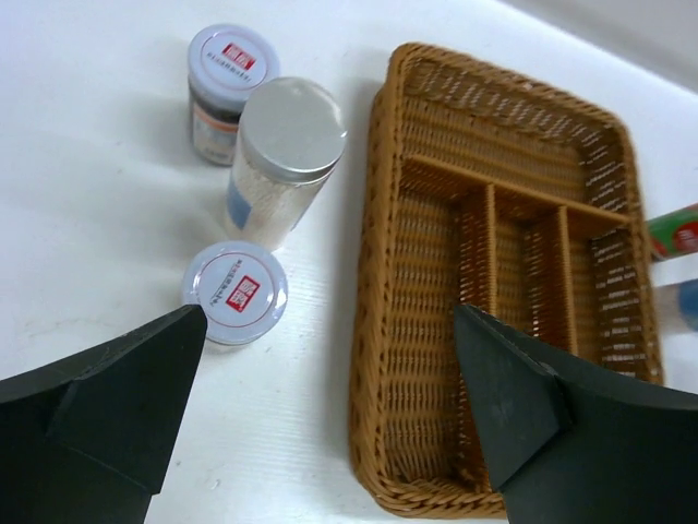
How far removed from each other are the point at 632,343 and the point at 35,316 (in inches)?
20.09

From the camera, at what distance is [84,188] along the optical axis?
323 mm

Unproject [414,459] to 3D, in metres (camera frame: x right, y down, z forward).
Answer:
(0.060, 0.156, 0.346)

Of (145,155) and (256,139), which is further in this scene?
(145,155)

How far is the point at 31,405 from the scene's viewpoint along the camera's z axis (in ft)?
0.228

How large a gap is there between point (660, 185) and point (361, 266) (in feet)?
1.512

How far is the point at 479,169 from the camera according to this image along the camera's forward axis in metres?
0.446

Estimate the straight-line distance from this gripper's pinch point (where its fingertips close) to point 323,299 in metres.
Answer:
0.215

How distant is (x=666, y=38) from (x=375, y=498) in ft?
2.359

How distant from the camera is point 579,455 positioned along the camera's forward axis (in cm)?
7.0

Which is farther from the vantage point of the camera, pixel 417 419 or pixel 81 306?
pixel 417 419

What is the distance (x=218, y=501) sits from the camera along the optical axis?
0.300 meters

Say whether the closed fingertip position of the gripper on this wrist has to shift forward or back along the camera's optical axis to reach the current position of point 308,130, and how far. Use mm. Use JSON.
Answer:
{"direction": "forward", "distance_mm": 79}

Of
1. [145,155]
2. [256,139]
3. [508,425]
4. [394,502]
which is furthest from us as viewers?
[145,155]

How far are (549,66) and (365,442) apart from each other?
1.709ft

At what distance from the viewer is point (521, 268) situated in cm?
43.2

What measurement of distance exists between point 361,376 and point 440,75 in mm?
295

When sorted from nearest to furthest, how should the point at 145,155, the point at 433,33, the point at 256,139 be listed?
the point at 256,139
the point at 145,155
the point at 433,33

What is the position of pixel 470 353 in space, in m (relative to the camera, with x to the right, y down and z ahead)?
(0.040, 0.026, 0.131)

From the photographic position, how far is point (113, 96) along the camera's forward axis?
34.8cm

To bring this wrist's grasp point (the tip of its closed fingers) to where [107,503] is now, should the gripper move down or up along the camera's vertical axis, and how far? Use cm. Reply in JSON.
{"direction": "down", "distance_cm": 3.5}

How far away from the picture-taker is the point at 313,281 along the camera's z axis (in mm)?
365

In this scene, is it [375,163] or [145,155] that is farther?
[375,163]

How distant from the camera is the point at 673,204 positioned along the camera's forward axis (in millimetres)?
558

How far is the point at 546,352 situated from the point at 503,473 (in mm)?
33

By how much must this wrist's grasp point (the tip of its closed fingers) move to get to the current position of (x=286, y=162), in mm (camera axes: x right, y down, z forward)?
(-24, -72, 72)

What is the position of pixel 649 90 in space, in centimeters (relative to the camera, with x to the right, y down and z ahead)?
(44.4, -25.6, 60.5)
